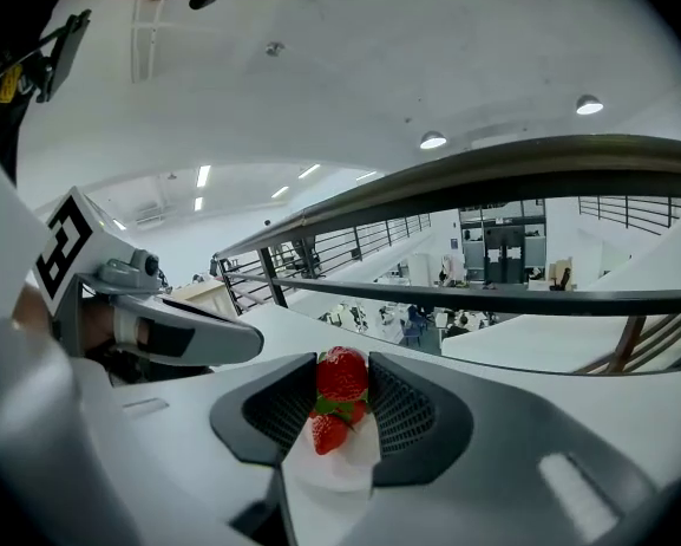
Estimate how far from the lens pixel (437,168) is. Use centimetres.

21.8 centimetres

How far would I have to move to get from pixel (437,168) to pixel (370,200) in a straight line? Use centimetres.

13.1 centimetres

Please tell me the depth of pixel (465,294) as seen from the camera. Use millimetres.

280 millimetres

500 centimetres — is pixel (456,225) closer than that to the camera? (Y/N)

N

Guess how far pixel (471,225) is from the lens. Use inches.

246.6 inches

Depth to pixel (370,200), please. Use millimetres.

314 millimetres

